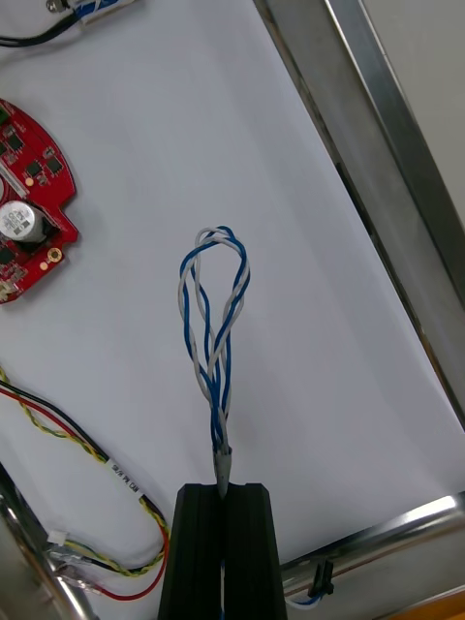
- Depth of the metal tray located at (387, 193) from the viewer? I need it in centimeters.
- Approximately 14.9 cm.
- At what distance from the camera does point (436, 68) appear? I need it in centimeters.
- Approximately 15.7 cm.
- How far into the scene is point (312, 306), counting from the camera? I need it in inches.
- Approximately 6.8 in.
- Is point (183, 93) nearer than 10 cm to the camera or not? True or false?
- False.
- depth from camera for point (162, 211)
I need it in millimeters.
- Approximately 169 mm.
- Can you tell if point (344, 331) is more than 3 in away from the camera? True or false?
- True.
